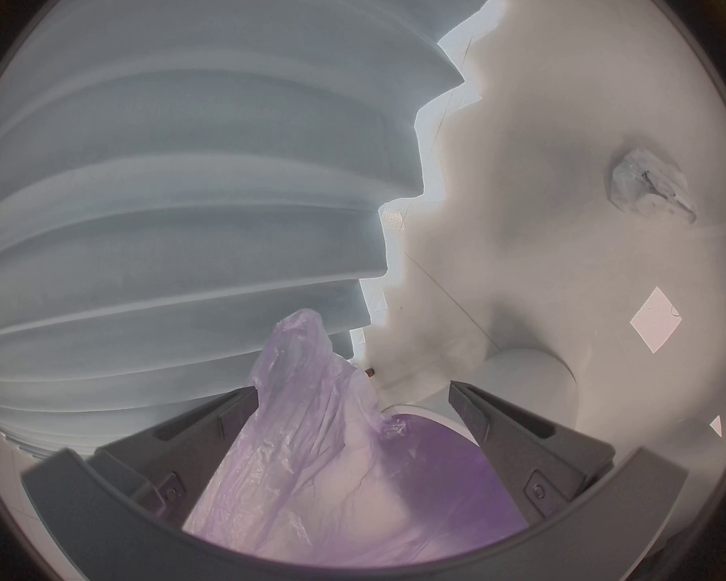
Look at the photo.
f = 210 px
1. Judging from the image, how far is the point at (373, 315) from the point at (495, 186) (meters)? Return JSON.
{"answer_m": 0.464}
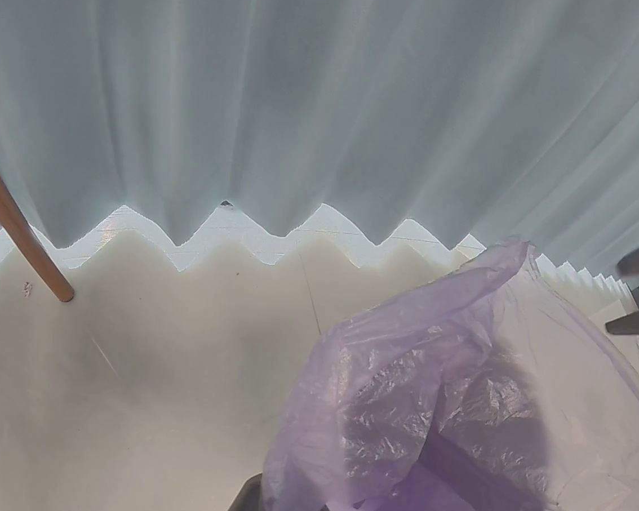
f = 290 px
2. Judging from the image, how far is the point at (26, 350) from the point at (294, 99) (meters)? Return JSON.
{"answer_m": 0.523}
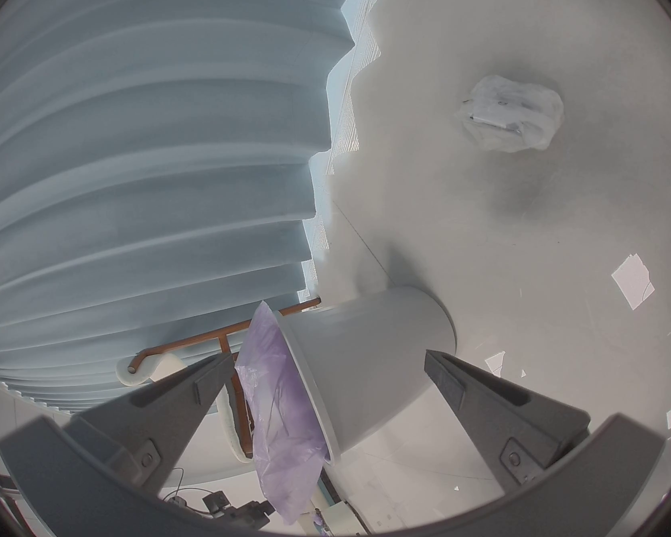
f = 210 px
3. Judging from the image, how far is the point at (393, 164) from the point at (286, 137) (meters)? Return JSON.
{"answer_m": 0.219}
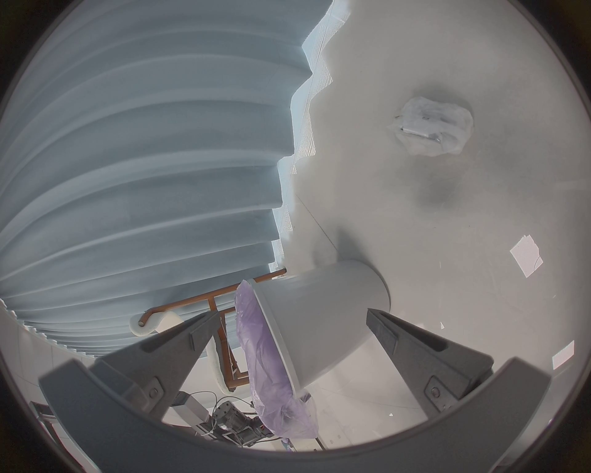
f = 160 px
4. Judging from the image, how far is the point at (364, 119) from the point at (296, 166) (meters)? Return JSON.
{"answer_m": 0.293}
